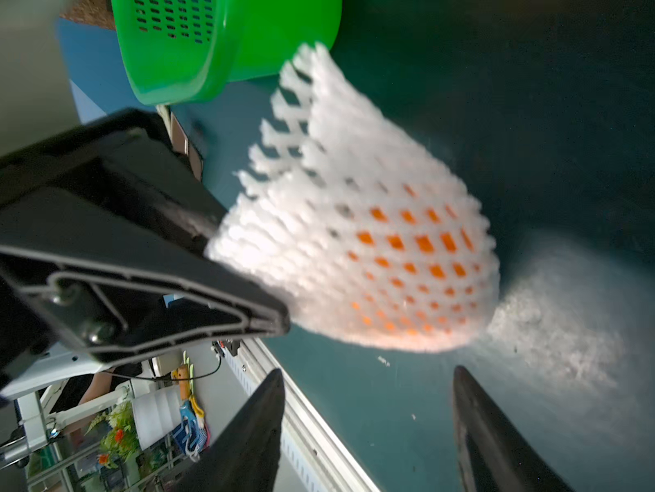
### how far left or right do the fingers have to go to be in line with the perforated green plastic basket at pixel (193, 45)
I need it in mm. Number only. Positive means left.
189

### Does the TCP fall short of the perforated green plastic basket after 400 millimetres along its heading?
no

### To point directly at the perforated green plastic basket, which way does the arm need to shift in the wrist camera view, upward or downward?
up

